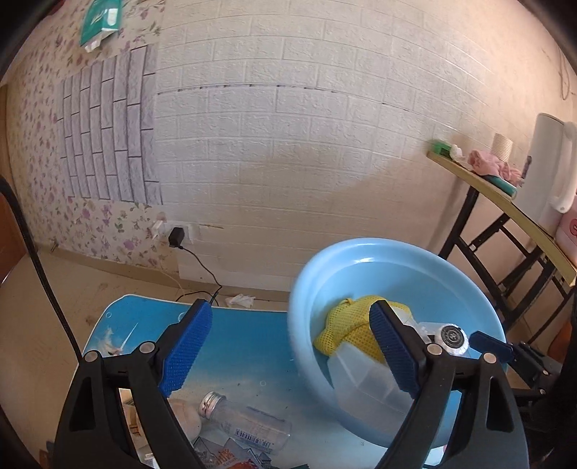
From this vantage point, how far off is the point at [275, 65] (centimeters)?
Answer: about 45.8cm
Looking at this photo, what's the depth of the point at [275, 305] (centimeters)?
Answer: about 94.7cm
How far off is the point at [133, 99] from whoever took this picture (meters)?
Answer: about 0.477m
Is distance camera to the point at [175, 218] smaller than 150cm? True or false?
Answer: true
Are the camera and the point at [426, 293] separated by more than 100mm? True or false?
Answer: true
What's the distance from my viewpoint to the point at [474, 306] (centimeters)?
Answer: about 20.1cm
